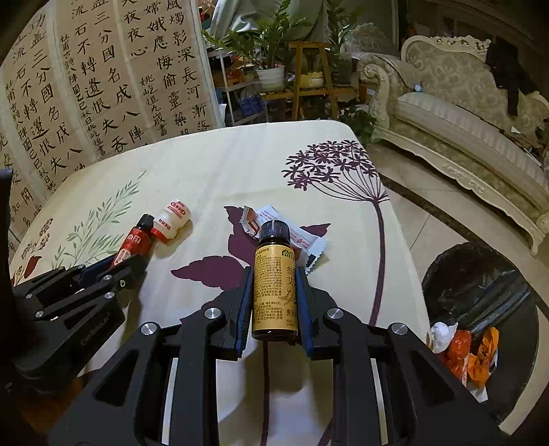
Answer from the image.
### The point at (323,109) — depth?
1.117 m from the camera.

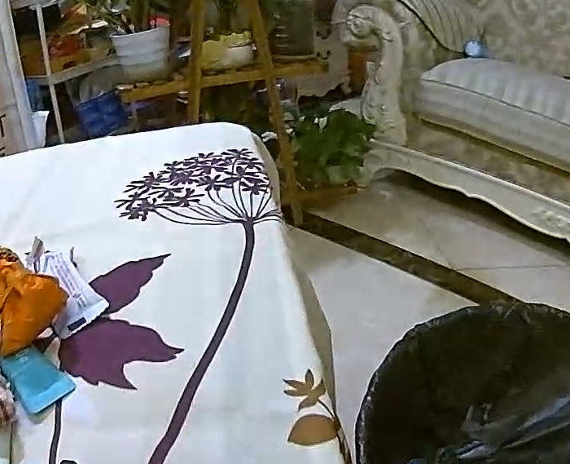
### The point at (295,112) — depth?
1.582 m from the camera.

